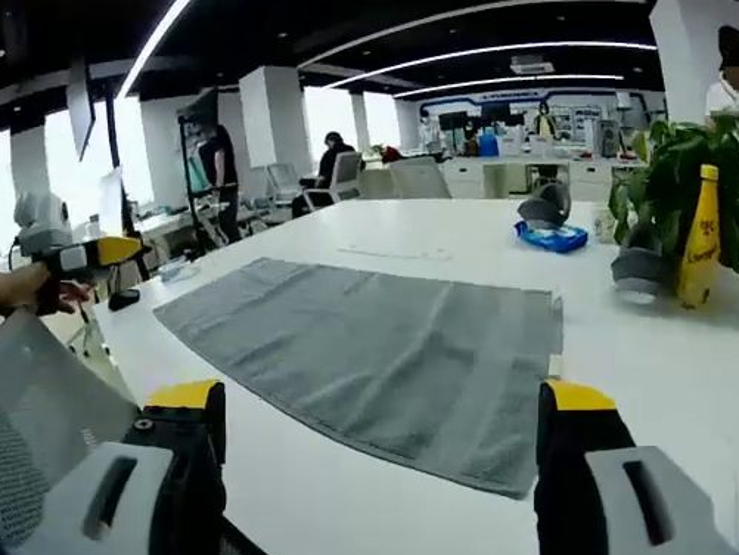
### closer one? the spot at pixel [339, 108] / the spot at pixel [245, 349]
spot at pixel [245, 349]

### What distance is the spot at pixel [518, 402] from the camera at? Give it in cm.
26

### What's the distance to the spot at pixel [229, 211] from the camera position? Give it in cm.
255

### Say the depth of the spot at pixel [202, 114]. Give it in cm.
169

### How far is the spot at pixel [339, 108] located from the spot at pixel [245, 349]? Give it in cm.
584

### nearer the camera? the spot at pixel [564, 236] or the spot at pixel [534, 323]
spot at pixel [534, 323]

